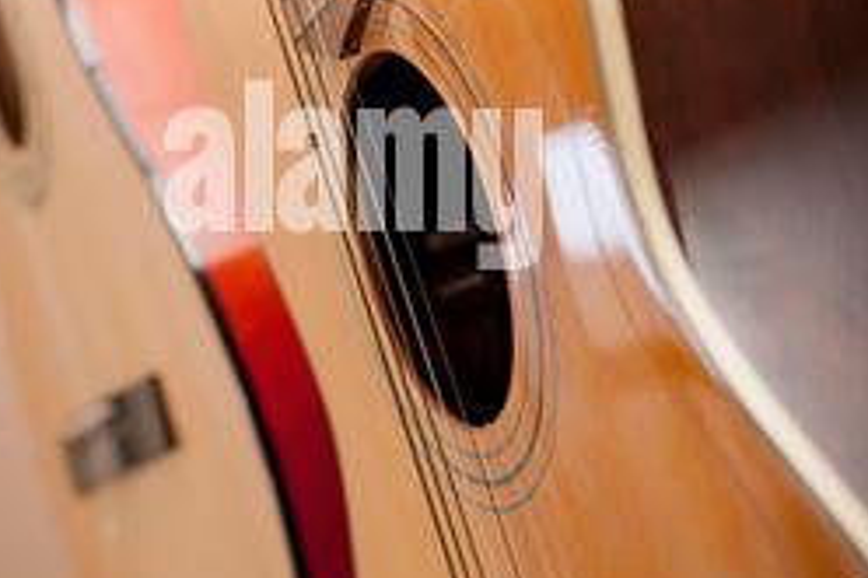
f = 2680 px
### Where along the depth axis is the guitar sound hole near (432, 239), counting from the camera in inches? Return JSON.
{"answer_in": 31.6}

### Tell me the actual length of the guitar sound hole near (432, 239). Use inches. Return JSON.
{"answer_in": 4.3}

